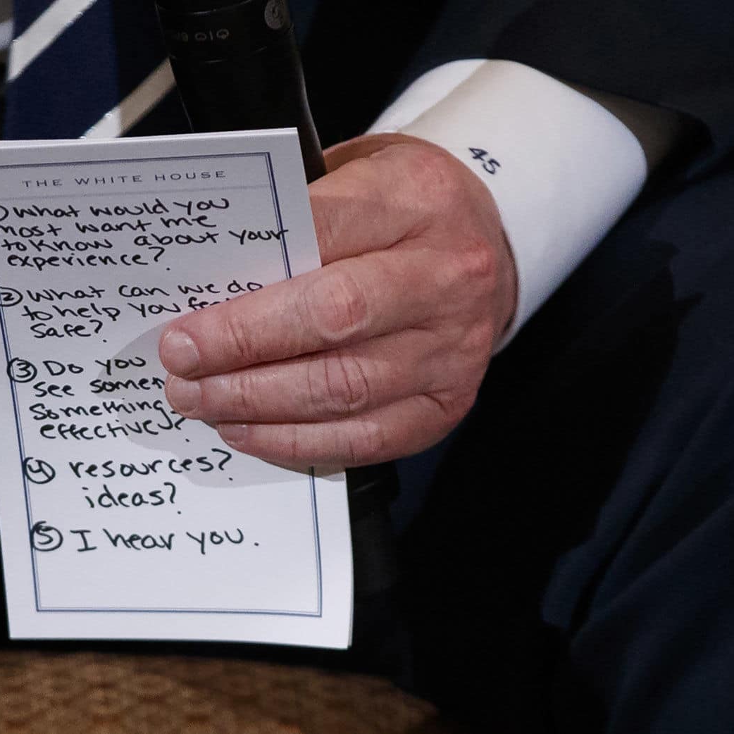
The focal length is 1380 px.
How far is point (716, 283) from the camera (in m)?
0.391
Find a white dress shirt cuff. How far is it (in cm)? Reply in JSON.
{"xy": [530, 160], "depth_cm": 40.7}
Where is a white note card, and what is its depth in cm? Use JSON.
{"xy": [106, 405], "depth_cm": 36.2}
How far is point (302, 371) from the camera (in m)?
0.347
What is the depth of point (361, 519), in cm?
37.9
